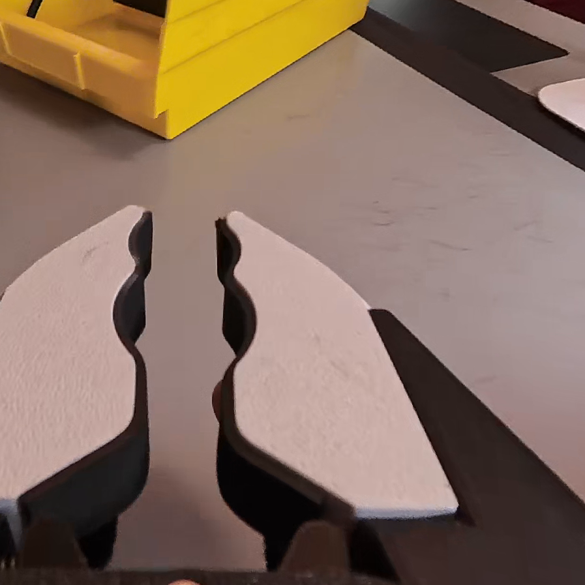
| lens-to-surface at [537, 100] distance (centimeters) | 40.2 |
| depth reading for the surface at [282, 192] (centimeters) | 29.5 |
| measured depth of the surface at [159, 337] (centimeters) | 21.7 |
